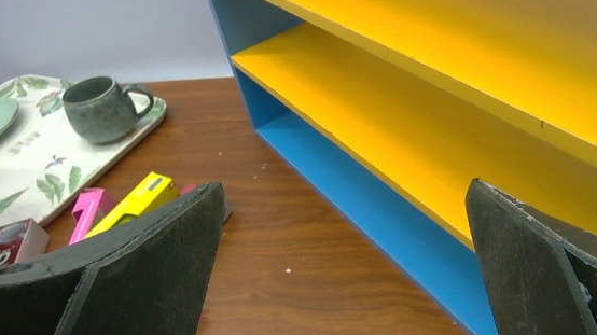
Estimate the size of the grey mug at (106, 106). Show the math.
True span: about 11.2 cm
Edge pixels: (81, 81), (130, 130)
Apparent span = sqrt((130 - 81)^2 + (130 - 81)^2) = 69 px
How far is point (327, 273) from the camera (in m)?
0.468
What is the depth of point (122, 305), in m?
0.084
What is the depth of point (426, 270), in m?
0.443
